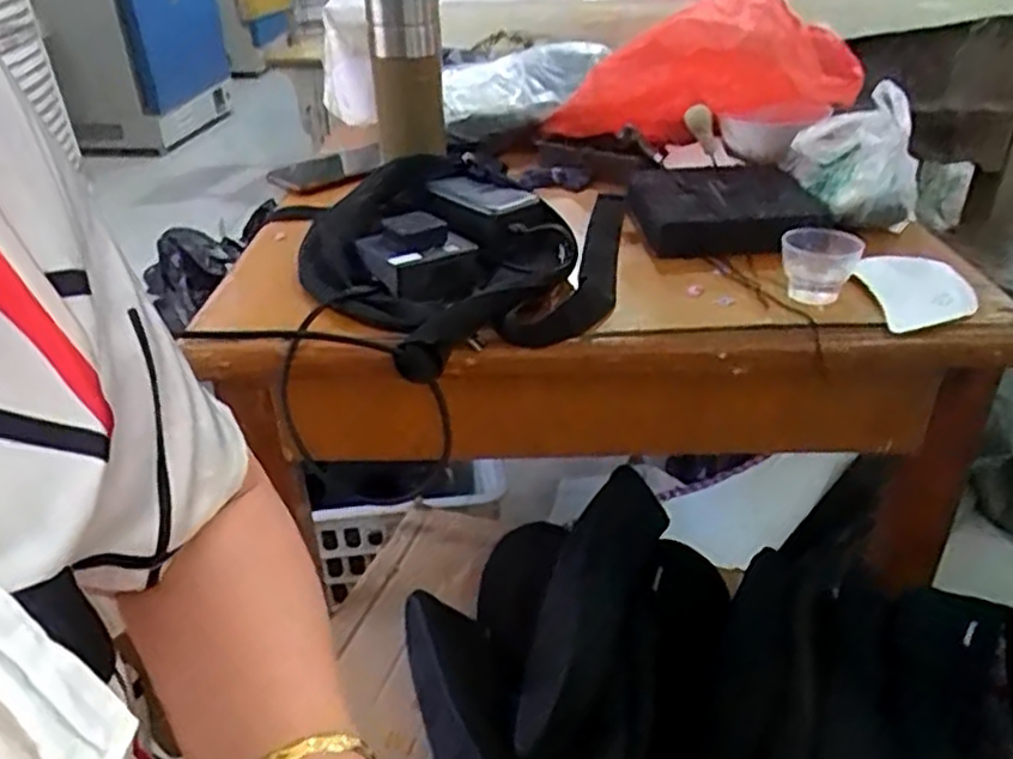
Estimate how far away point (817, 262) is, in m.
0.575
